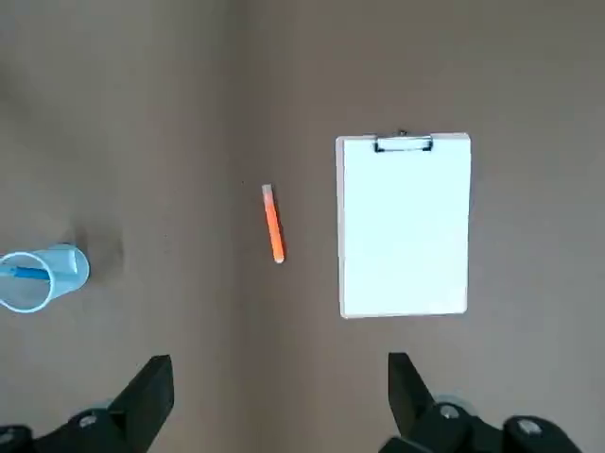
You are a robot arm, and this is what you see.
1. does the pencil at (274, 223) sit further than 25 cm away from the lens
yes
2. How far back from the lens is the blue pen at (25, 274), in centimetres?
52.9 cm.
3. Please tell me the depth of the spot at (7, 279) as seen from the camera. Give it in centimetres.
About 54.1 cm.
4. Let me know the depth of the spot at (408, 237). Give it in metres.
The spot at (408, 237) sits about 0.614 m away.
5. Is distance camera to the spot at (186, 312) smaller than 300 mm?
no
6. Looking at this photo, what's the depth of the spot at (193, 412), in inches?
Estimated at 25.4 in.
